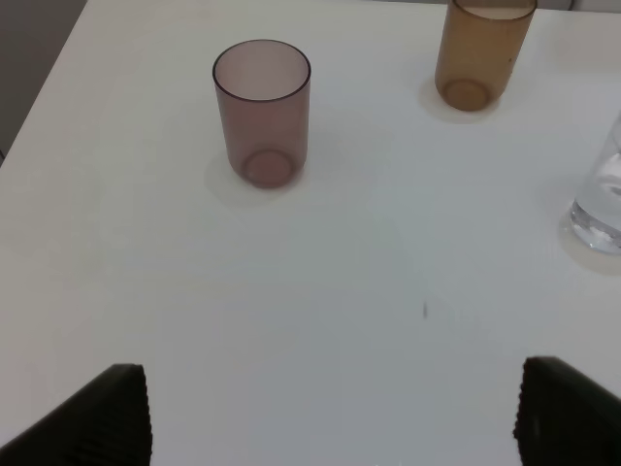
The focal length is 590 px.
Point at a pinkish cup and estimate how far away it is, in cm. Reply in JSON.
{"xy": [263, 111], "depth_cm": 37.7}
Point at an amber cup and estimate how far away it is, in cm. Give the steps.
Pixel: (480, 53)
Edge pixels: (441, 44), (516, 58)
Size in pixels = √((516 − 441)² + (58 − 44)²) = 76 px
Physical size ≈ 6.0 cm
Distance from the camera = focal length × physical size ÷ size in pixels = 590 × 6.0 ÷ 76 = 46.6 cm
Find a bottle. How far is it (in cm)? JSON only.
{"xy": [602, 194], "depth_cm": 39.8}
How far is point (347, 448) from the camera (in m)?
0.324
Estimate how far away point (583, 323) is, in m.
0.376
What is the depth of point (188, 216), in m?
0.428
